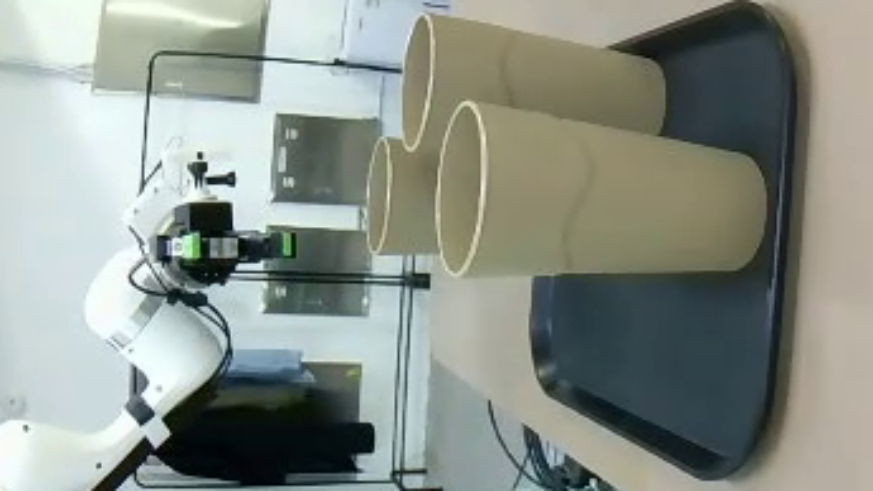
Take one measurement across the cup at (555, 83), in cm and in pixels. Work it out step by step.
True size ≈ 16.6 cm
Opposite edges: (403, 83), (664, 83)
Size in the image = 664 - 403 = 261 px
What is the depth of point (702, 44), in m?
0.524
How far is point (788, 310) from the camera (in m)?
0.453
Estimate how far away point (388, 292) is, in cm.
433.2
